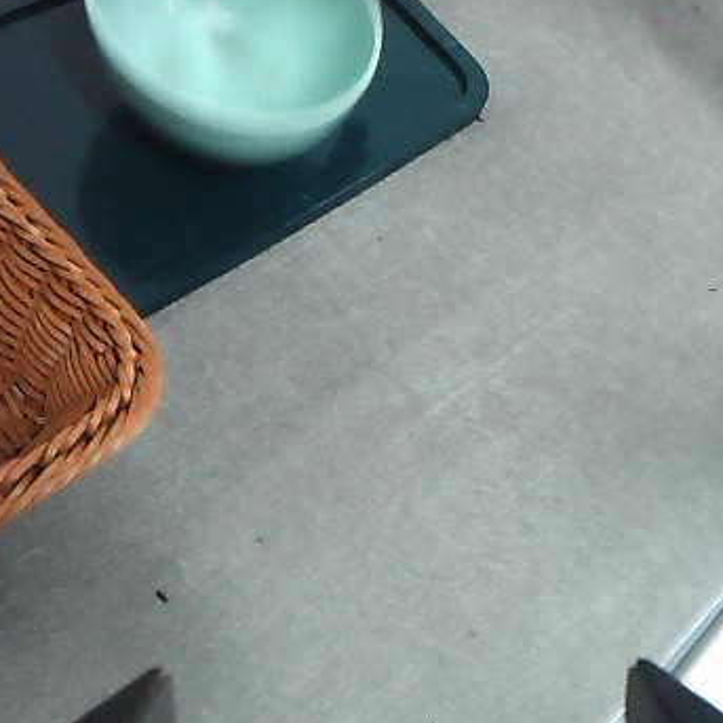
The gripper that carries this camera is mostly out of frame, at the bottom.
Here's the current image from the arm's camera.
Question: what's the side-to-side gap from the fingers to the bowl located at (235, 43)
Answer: Left by 8.0 centimeters

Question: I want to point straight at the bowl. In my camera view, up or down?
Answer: Up

